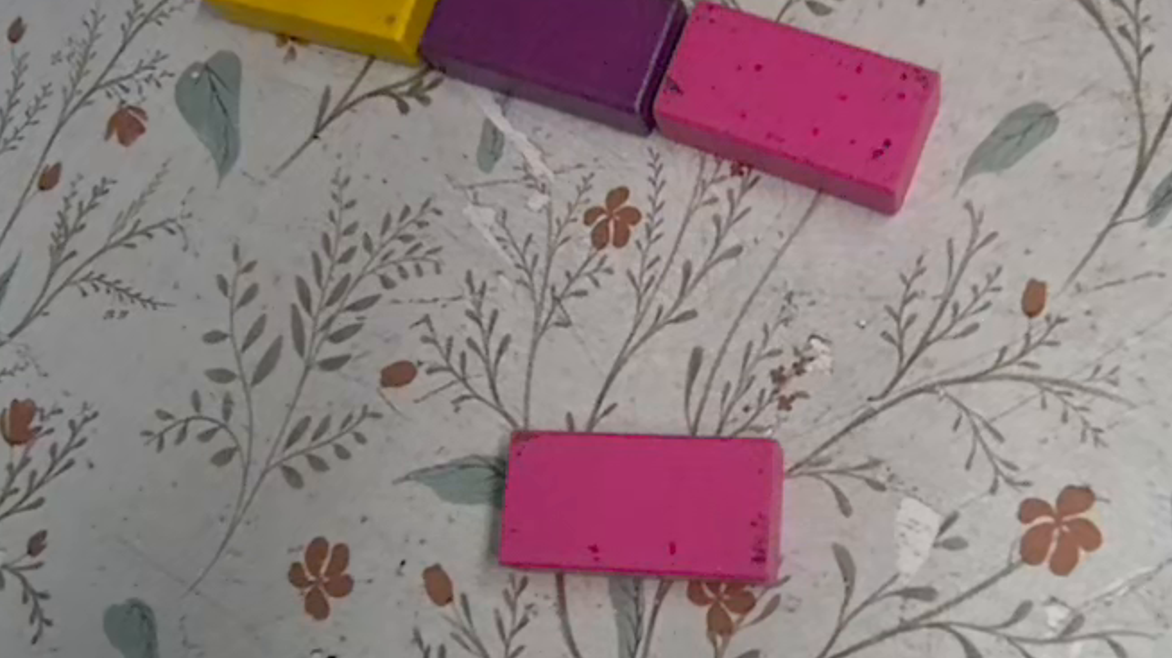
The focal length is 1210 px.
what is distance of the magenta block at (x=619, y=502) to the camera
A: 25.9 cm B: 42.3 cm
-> A: 25.9 cm
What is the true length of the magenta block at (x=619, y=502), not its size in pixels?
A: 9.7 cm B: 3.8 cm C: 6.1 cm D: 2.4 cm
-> C: 6.1 cm
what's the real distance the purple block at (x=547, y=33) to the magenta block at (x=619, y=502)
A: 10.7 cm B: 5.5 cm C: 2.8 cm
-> A: 10.7 cm
